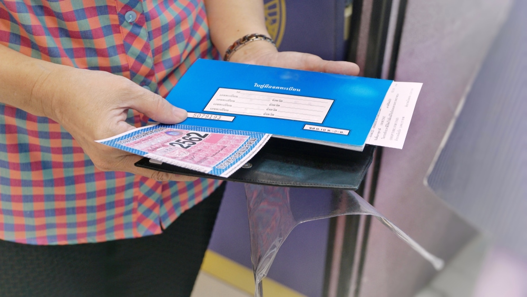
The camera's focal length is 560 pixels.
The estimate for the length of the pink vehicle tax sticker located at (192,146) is 13.1 centimetres.
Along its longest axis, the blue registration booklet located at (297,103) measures 21.8 centimetres.
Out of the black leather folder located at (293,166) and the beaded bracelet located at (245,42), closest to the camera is the black leather folder.
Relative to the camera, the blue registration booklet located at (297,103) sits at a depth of 51.4 centimetres.
